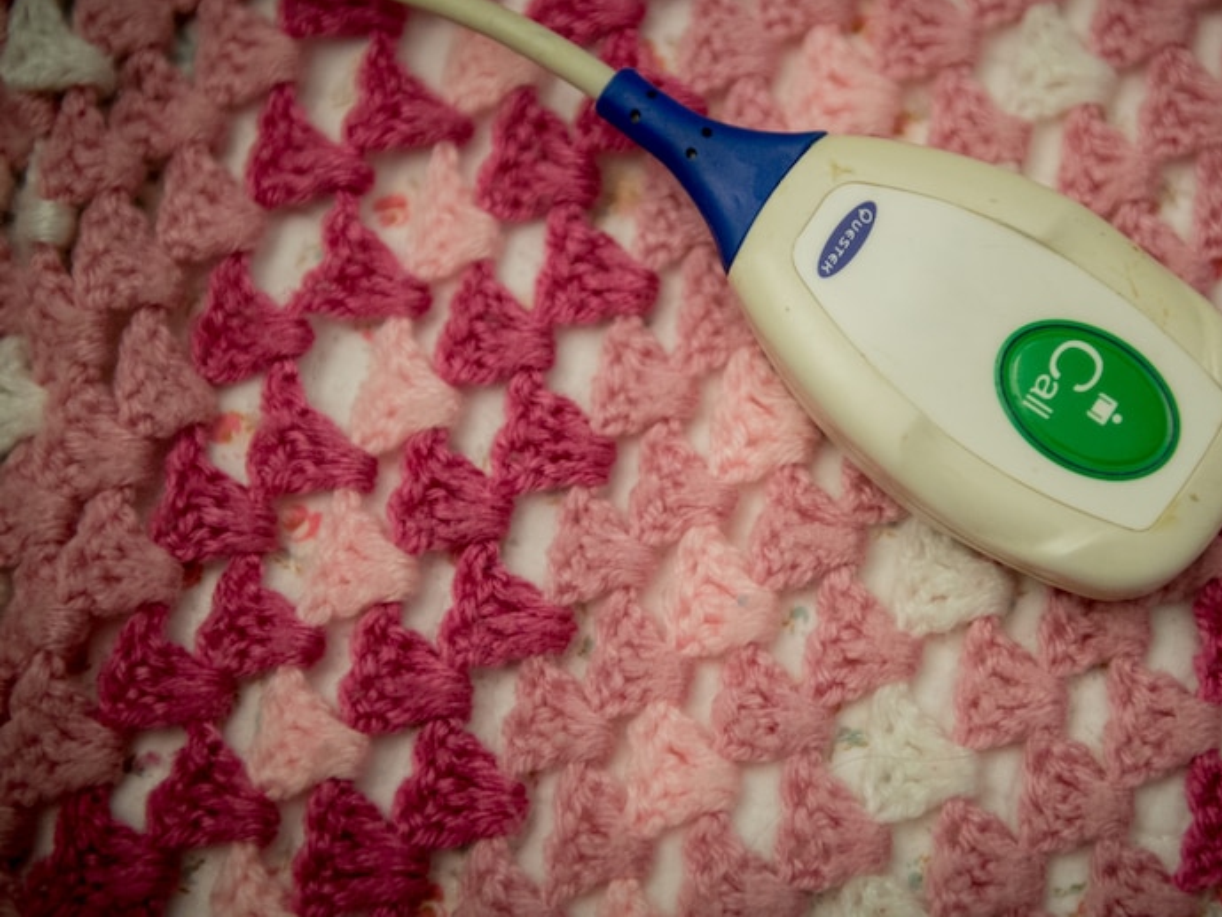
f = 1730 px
Operator: 60cm: is point (x=485, y=206) farther than that from the camera?
1. No
2. Yes
Robot: 1. No
Operator: What's the distance to the green oval button at (x=1088, y=399) from the camera position?
1. 48.1cm
2. 22.2cm
3. 15.1cm
4. 32.7cm
Robot: 2. 22.2cm
Operator: Is the white plastic handset at (x=1006, y=360) more than 9cm from where the picture was taken?
1. Yes
2. No
Robot: 1. Yes
Operator: So how far away from us is point (x=213, y=206) in this picture?
1. 12.1cm
2. 24.7cm
Robot: 2. 24.7cm
Operator: How far away from the viewer does point (x=300, y=359) sit?
1. 24.7cm
2. 39.5cm
Robot: 1. 24.7cm
Operator: Tell me the distance from the viewpoint to point (x=894, y=91).
1. 12.1cm
2. 17.4cm
3. 24.9cm
Robot: 3. 24.9cm
